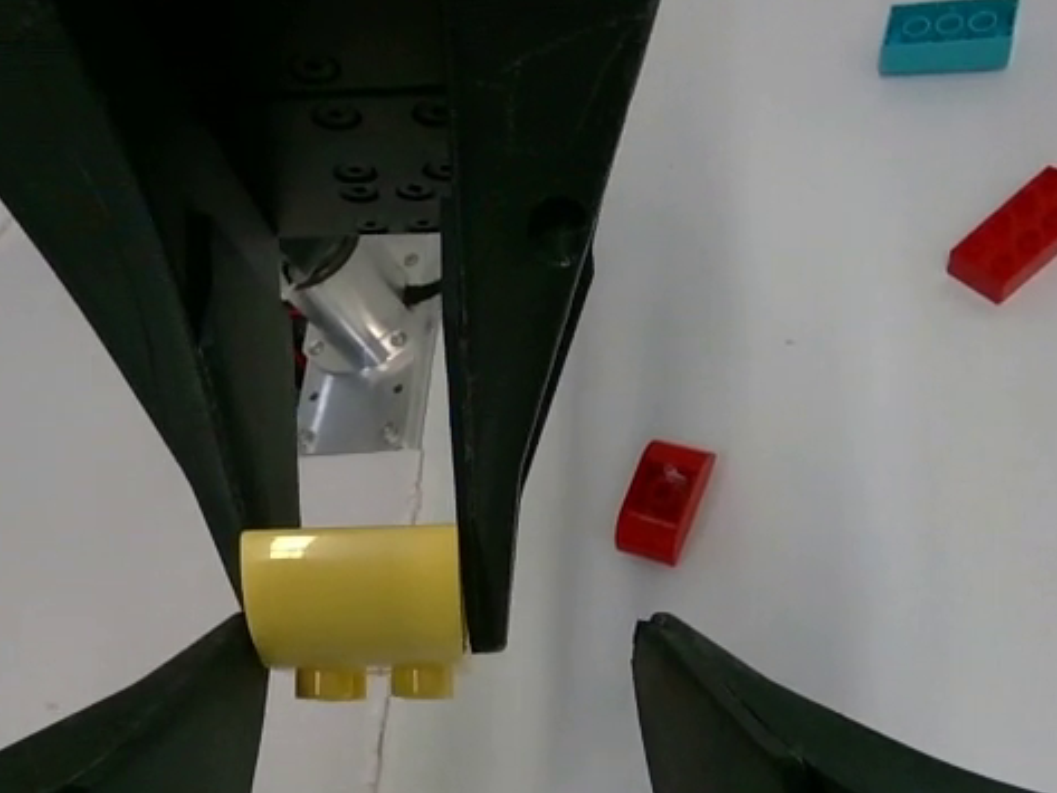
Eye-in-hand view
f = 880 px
The yellow lego near (354,599) is fixed in place; which horizontal direction should the light blue lego near (950,34) be shifted to reach it?
A. right
B. left
-> B
To place the yellow lego near (354,599) at the light blue lego near (950,34), would a person move it down or up in the picture?
A. up
B. down
-> A
Estimate the width of the yellow lego near (354,599): is it below 5 centimetres?
A. No
B. Yes
-> B
